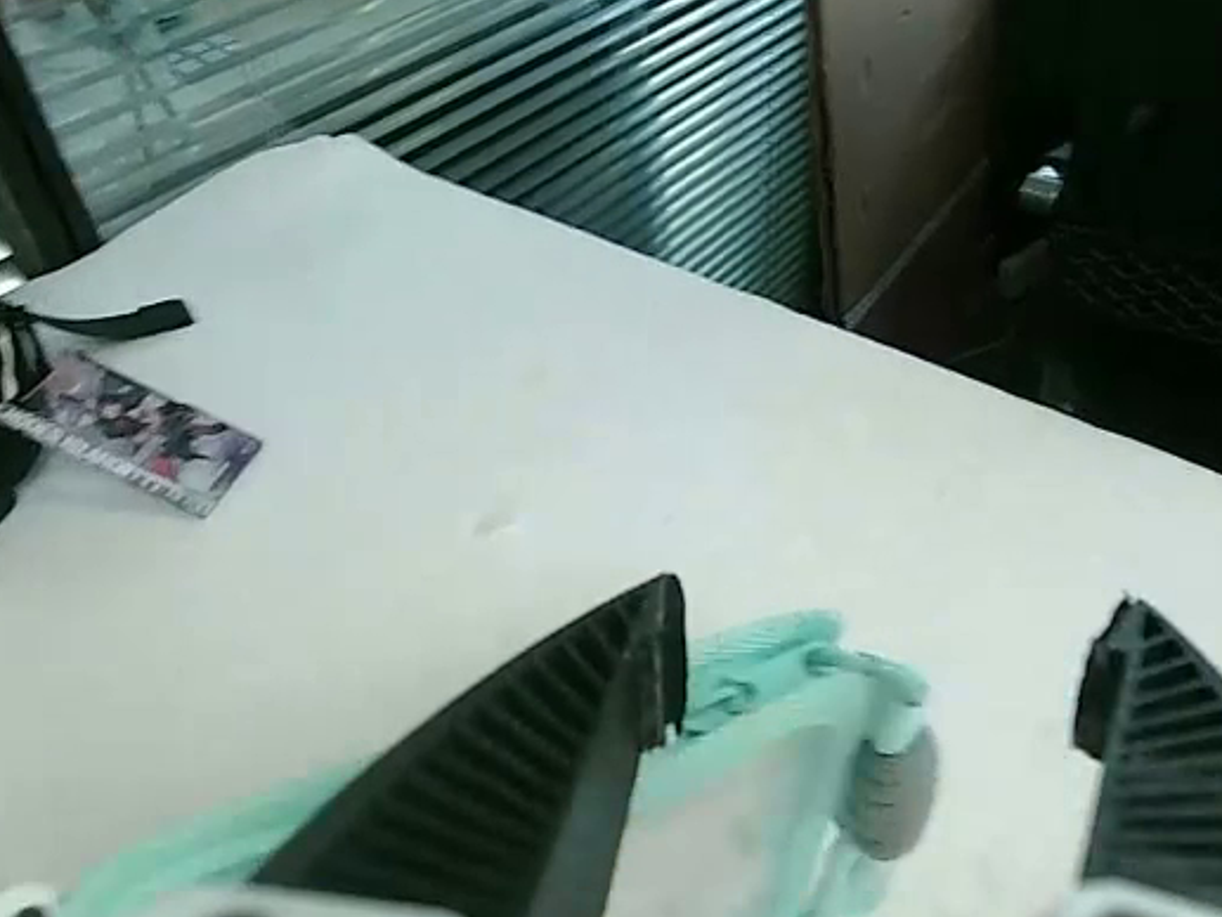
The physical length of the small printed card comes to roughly 10 cm.
